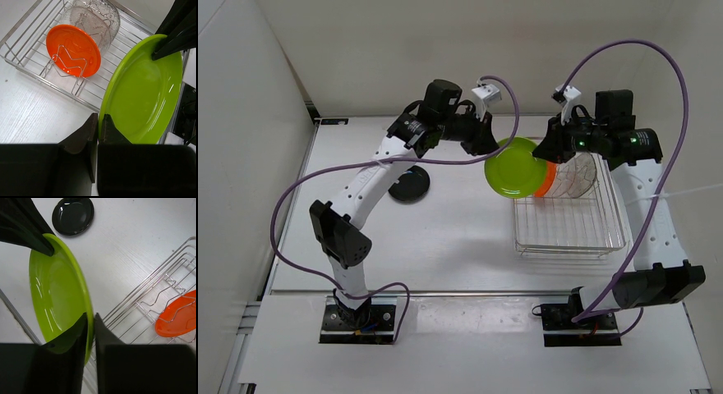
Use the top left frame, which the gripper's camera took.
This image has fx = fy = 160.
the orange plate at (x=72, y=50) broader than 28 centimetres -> No
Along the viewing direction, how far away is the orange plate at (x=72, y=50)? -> 40.5 centimetres
